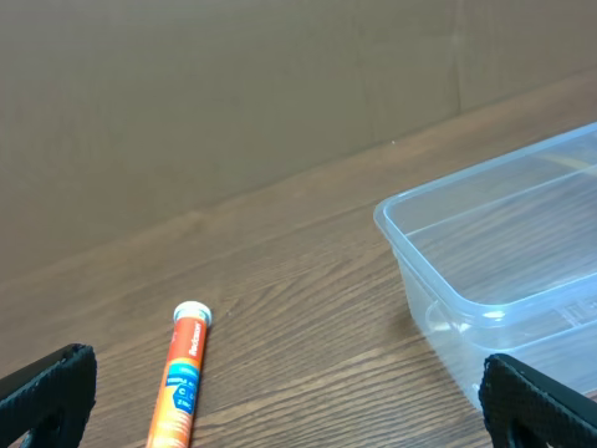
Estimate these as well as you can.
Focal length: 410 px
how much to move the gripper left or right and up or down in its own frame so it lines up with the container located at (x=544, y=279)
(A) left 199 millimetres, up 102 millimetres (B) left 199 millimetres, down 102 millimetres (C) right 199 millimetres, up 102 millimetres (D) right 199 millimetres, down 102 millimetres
D
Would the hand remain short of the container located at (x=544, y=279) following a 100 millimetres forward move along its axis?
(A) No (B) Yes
B
